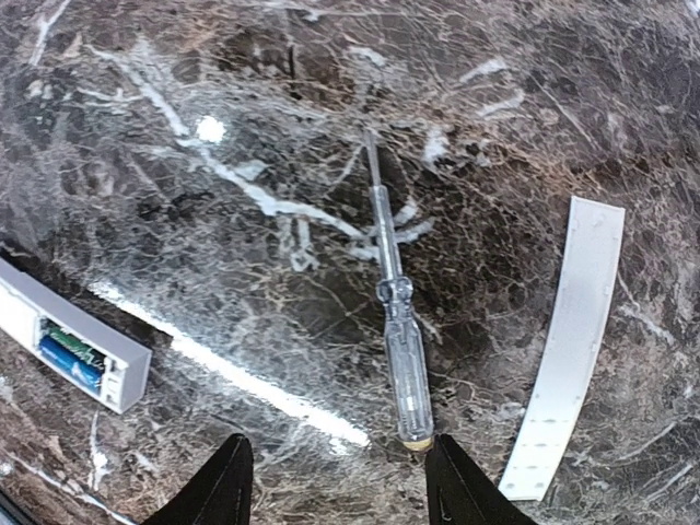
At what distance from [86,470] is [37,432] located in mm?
47

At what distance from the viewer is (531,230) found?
0.140m

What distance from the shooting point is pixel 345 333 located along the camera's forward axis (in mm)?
151

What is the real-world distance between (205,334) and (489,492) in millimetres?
132

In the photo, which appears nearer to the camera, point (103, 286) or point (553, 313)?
point (553, 313)

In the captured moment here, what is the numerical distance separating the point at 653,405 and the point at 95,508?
35.2 cm

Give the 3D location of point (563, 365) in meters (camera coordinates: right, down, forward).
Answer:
(0.100, 0.045, 0.142)

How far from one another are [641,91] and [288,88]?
0.547 ft

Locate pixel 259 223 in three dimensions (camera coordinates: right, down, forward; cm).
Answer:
(-3.2, -1.6, 15.0)

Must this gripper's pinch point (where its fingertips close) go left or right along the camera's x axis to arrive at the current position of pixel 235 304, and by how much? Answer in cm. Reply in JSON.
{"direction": "left", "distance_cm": 4.4}

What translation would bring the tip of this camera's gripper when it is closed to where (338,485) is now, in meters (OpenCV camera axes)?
(-0.001, 0.056, 0.067)

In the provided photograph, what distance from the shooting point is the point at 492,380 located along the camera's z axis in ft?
0.486

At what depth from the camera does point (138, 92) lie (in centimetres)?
14.8

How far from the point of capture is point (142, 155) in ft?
0.496

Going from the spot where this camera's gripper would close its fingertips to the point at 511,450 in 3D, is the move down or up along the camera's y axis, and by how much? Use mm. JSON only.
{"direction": "down", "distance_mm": 37}

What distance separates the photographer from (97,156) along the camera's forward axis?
0.153m

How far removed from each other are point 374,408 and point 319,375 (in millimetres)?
28

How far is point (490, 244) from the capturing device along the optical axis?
0.466 ft

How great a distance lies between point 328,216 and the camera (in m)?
0.147

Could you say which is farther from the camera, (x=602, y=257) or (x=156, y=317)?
(x=156, y=317)

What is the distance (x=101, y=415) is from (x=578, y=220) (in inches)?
10.20

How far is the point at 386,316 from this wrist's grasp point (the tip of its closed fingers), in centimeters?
6.6

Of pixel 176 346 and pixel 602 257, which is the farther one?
pixel 176 346

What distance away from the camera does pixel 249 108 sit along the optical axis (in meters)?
0.144

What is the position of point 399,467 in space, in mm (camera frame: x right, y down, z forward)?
(28, 96, 157)
